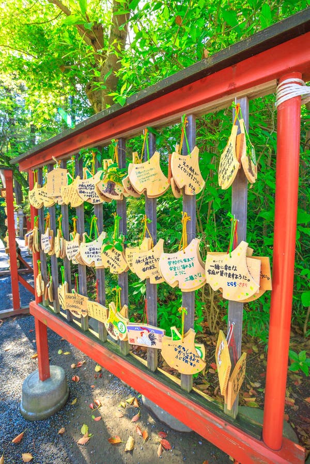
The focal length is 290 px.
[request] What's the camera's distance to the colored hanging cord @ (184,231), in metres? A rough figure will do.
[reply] 0.62 m.
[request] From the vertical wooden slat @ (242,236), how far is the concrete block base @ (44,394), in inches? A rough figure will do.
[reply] 47 in.
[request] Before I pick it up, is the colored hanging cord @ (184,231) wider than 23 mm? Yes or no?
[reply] No.
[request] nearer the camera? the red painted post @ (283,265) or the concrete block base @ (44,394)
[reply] The red painted post.
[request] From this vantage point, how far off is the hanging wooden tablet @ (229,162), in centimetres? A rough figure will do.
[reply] 52 cm.
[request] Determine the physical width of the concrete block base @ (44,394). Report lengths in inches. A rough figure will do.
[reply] 10 in.
